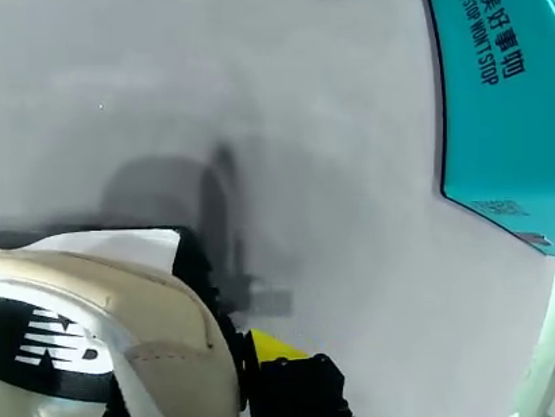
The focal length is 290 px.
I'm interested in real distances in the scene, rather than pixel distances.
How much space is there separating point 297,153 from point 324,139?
0.069 feet

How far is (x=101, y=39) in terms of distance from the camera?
0.14m

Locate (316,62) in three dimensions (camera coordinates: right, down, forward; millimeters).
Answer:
(30, -99, 178)

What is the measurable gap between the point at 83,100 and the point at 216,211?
10.9 centimetres

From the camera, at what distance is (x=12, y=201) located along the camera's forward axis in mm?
121

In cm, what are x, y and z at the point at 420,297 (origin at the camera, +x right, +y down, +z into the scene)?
(11.4, 6.5, 19.5)

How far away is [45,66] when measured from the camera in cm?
12.8

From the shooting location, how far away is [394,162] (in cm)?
19.1

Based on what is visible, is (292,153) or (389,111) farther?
(389,111)

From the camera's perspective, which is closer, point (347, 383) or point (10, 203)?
point (10, 203)

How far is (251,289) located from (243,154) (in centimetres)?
7.8

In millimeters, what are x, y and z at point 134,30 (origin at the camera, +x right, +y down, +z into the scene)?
(-88, -122, 146)

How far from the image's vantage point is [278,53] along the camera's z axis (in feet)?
0.56

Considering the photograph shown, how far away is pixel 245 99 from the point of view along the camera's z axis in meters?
0.16

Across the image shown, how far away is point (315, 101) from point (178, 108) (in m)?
0.09

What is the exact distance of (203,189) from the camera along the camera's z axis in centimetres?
15.5

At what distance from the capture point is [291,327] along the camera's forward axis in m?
0.17

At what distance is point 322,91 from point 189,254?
5.20 inches

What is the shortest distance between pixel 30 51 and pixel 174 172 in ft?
0.49

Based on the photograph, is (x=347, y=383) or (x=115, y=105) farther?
(x=347, y=383)

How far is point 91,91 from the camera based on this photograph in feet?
0.45
